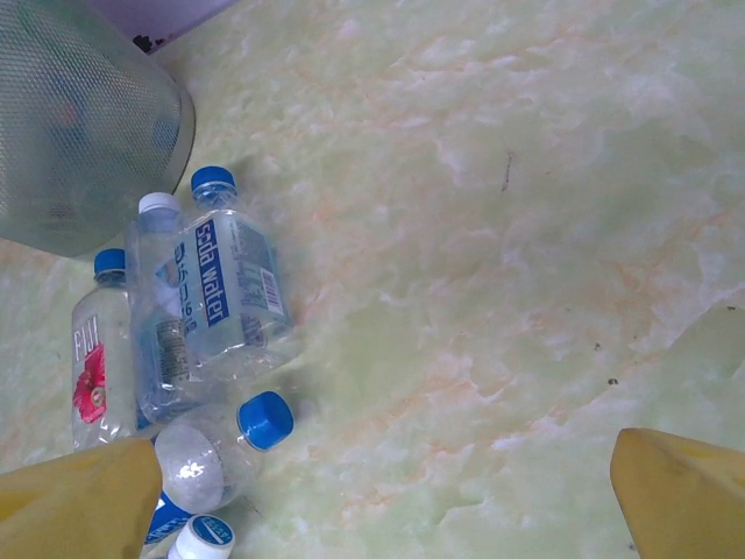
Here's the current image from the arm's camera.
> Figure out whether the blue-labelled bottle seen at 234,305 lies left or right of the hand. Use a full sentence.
The lateral correction needed for the blue-labelled bottle seen at 234,305 is to the left.
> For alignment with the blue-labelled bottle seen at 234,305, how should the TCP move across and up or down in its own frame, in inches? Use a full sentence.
The alignment correction needed for the blue-labelled bottle seen at 234,305 in the gripper's own frame is 3.4 inches to the left and 2.2 inches down.
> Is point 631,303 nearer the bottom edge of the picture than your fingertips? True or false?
False.
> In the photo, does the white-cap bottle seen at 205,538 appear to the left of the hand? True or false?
True.
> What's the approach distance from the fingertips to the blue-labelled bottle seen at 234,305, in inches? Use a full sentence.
Only counting the approach direction, the blue-labelled bottle seen at 234,305 is forward of the fingertip plane by 6.7 inches.
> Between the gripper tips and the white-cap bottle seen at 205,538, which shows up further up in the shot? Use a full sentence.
In the shot, the gripper tips appear further up.
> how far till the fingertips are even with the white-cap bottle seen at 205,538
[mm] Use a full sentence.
Along the gripper's pointing direction, the white-cap bottle seen at 205,538 lies ahead of the fingertips by 96 millimetres.
